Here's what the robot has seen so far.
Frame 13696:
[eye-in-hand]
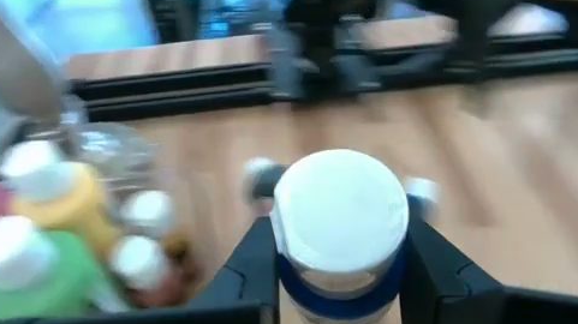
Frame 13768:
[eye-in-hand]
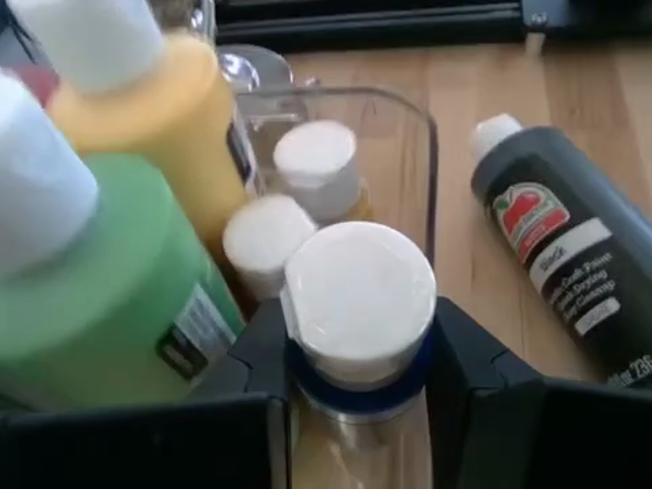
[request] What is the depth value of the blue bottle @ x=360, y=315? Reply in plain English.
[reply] The camera is 3.4 inches from the blue bottle @ x=360, y=315.
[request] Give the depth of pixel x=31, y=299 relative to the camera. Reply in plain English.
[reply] I'd say 3.1 inches.
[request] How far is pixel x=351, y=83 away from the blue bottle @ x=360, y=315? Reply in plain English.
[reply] It's about 11.4 inches.
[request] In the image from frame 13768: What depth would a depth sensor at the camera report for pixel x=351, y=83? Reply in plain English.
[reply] About 13.3 inches from the camera.
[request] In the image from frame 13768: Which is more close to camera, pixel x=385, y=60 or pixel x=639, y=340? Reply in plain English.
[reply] Pixel x=639, y=340 sits closer.
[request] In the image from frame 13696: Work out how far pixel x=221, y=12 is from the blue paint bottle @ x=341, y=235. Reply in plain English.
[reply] Roughly 94.9 inches in a straight line.
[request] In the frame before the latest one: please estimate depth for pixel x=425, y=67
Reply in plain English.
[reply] I'd estimate 19.5 inches.
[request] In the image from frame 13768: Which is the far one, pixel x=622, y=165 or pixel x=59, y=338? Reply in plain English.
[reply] Pixel x=622, y=165 is deeper.
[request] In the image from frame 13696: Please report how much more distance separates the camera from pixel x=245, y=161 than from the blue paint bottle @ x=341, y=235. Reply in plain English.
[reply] Looks like 13.7 inches.
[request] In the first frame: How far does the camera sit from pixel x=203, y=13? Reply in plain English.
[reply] It's 83.4 inches away.
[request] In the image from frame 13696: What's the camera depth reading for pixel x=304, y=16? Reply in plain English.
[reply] It's about 16.9 inches away.
